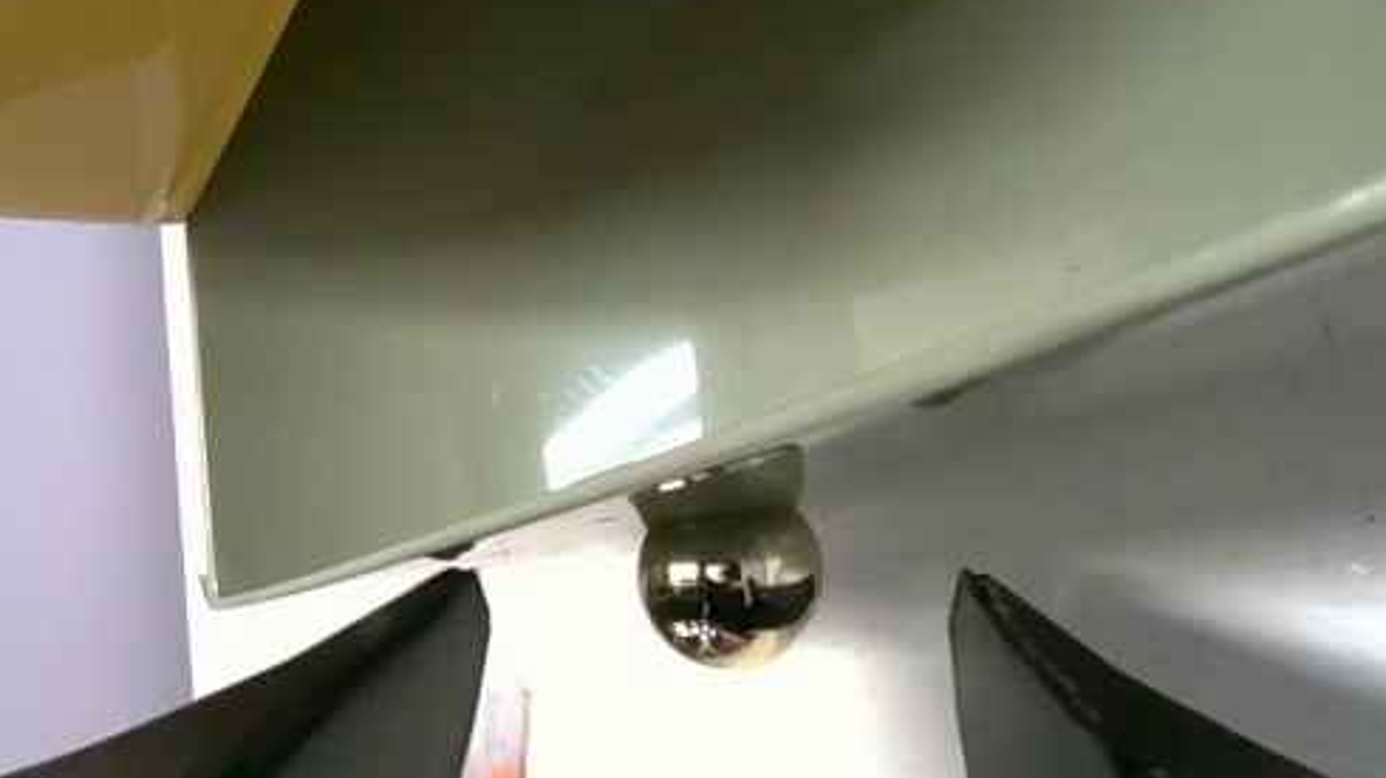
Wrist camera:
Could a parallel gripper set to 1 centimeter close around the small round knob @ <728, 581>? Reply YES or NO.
NO.
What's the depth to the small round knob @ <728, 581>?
Around 5.1 inches.
